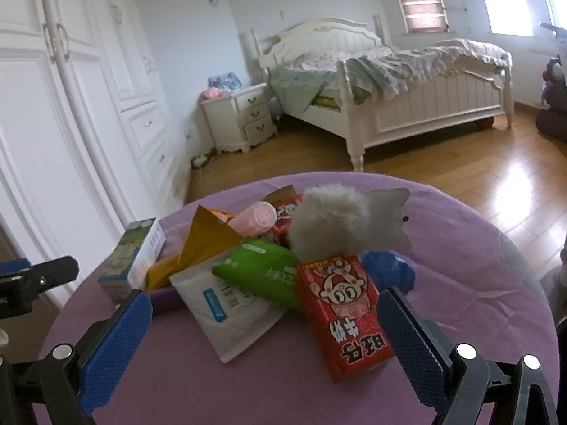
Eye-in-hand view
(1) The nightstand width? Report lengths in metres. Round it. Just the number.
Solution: 0.6
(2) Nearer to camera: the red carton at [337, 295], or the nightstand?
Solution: red carton
